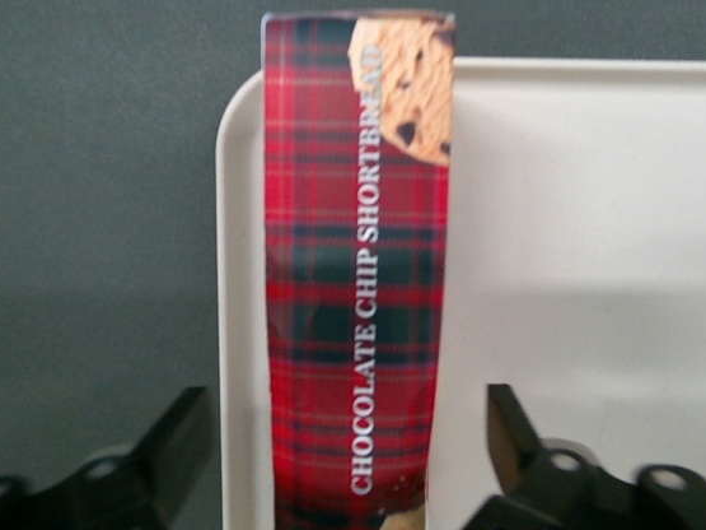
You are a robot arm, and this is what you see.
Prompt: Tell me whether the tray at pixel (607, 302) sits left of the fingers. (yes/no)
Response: no

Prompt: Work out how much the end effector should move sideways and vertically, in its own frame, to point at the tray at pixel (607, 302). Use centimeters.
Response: Move the gripper 9.9 centimeters to the right and 2.0 centimeters up.

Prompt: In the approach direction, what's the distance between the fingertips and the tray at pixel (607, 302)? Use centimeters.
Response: Roughly 2.8 centimeters ahead of the tips.

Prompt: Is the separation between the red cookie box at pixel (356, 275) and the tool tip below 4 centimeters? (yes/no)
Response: no

